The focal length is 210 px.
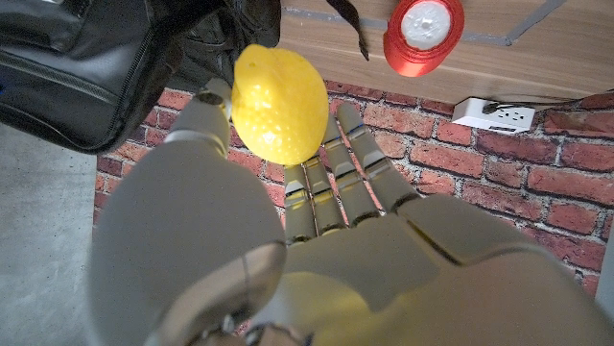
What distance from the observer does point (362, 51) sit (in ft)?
1.417

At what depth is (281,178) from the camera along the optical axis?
654 mm

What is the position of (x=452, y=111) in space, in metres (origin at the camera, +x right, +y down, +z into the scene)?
(0.402, -0.163, 0.572)

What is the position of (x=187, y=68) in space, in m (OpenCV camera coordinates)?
(-0.199, -0.175, 0.370)

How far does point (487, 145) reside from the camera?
55.3 centimetres

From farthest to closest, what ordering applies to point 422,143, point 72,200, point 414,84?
point 72,200
point 422,143
point 414,84

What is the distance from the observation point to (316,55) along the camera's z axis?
51.2cm

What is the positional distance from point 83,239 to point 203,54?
1.143m

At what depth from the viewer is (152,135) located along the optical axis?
0.792m

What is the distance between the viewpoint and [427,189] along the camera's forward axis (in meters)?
0.568

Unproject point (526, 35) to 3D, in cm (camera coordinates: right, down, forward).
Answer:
(31.7, -18.6, 30.2)

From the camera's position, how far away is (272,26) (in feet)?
0.933

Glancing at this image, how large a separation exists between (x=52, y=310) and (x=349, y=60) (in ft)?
4.848

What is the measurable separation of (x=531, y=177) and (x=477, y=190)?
0.126 metres

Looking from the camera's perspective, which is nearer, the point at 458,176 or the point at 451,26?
the point at 451,26

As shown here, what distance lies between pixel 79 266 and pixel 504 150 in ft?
5.466

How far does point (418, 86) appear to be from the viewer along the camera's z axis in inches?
20.66

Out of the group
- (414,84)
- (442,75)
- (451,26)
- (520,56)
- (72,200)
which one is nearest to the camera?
(451,26)

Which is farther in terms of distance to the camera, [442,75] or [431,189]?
[431,189]

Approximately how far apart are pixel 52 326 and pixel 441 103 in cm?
169.8

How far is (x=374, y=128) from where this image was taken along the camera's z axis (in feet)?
1.979

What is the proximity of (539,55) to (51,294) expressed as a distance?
1.661 meters

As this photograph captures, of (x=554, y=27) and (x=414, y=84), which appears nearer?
(x=554, y=27)
